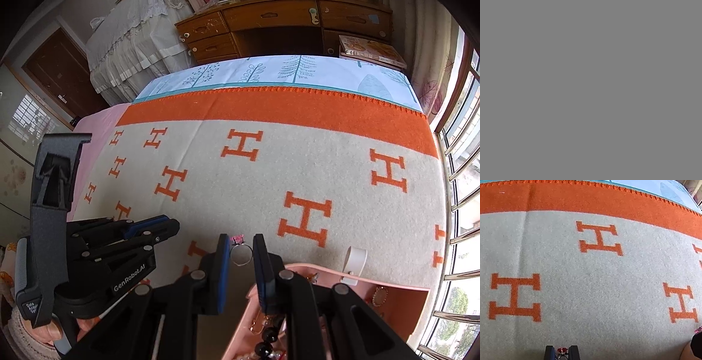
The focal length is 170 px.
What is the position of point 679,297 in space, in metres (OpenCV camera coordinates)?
(0.103, 0.026, 0.179)

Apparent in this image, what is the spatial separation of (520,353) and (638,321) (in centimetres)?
10.8

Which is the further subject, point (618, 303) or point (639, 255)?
point (639, 255)

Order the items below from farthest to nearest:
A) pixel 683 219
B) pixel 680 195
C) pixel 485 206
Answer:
1. pixel 680 195
2. pixel 683 219
3. pixel 485 206

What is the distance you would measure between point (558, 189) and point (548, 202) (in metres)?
0.036

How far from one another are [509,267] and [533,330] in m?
0.065

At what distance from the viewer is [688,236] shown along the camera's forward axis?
242mm

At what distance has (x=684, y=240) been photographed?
233 millimetres

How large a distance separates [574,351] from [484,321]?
8.2 cm

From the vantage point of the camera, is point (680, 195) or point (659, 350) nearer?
point (659, 350)

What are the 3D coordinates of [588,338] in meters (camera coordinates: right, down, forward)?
(0.000, 0.056, 0.134)

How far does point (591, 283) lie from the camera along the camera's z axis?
0.524 ft

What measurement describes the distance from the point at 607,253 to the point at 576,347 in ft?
0.342

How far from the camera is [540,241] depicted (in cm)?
17.1

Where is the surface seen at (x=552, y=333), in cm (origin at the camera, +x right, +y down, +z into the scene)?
(-3.0, 5.0, 13.0)

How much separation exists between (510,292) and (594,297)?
0.075m

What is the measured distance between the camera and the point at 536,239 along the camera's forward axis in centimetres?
17.1

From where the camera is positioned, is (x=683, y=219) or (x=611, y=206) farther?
(x=683, y=219)

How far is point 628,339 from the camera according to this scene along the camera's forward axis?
0.142m

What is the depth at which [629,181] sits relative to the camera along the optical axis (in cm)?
28.3

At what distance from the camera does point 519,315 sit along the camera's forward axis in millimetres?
130

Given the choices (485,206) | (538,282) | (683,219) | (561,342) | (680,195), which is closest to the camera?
(561,342)

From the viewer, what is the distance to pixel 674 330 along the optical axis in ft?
0.517
